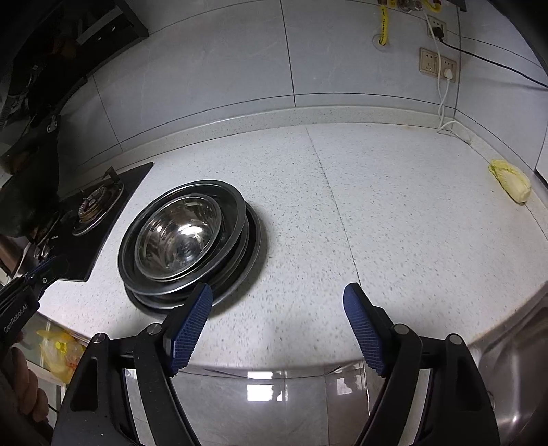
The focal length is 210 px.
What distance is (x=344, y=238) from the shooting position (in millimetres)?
251

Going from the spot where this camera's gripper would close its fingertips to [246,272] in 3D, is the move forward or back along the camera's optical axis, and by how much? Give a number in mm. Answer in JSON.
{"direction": "forward", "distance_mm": 84}

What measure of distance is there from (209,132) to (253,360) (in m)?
0.56

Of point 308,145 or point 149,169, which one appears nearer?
point 308,145

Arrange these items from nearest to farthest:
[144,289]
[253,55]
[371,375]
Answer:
[371,375] → [144,289] → [253,55]

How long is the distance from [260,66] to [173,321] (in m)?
0.56

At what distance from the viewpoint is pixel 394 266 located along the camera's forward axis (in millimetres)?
212

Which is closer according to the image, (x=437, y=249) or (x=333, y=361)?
(x=333, y=361)

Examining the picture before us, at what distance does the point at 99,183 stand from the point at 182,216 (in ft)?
1.77

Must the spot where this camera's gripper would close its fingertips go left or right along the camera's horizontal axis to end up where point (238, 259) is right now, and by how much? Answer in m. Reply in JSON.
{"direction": "left", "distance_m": 0.038}

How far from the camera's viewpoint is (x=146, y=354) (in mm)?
56

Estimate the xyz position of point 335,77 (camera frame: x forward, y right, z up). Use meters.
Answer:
(0.427, 0.159, 0.404)

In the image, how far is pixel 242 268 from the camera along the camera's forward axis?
216 millimetres

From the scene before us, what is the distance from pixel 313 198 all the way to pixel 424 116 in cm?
54.1

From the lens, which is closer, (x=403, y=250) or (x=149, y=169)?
(x=403, y=250)

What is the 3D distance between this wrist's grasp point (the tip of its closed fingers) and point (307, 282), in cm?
9.7

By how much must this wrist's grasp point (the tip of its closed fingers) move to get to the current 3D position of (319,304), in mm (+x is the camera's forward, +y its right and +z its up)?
(70, 44, -36)

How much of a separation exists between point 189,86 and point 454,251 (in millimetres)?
666

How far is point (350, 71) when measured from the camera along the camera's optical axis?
0.41m

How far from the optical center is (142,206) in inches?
14.68

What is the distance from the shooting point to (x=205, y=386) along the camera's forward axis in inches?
6.12

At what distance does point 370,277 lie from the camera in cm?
20.9

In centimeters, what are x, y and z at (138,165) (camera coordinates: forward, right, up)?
(54.3, -43.4, 21.1)

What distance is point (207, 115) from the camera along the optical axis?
500 millimetres

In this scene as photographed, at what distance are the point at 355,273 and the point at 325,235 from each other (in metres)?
0.06

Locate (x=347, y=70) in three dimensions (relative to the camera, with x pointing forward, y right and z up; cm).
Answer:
(40.7, 19.0, 42.3)

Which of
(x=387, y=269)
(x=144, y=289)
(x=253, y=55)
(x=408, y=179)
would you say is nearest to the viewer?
(x=144, y=289)
